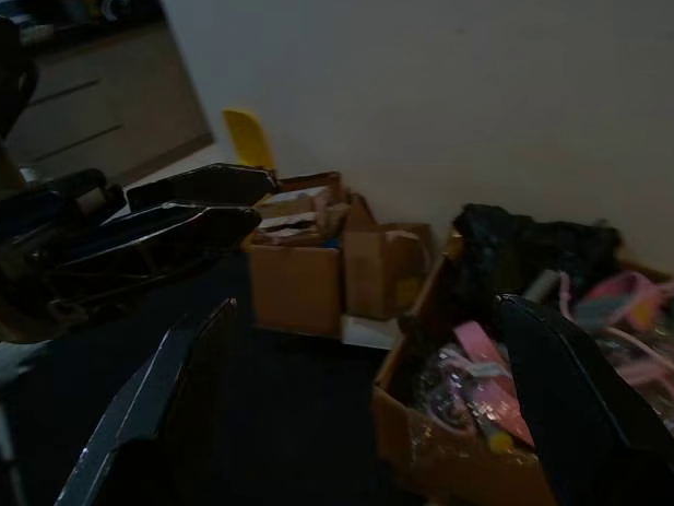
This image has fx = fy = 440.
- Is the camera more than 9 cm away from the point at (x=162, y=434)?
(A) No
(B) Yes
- (A) No
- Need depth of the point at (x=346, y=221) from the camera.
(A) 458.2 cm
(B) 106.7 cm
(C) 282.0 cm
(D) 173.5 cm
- (B) 106.7 cm
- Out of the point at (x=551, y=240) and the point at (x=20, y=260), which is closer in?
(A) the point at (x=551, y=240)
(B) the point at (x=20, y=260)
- (B) the point at (x=20, y=260)
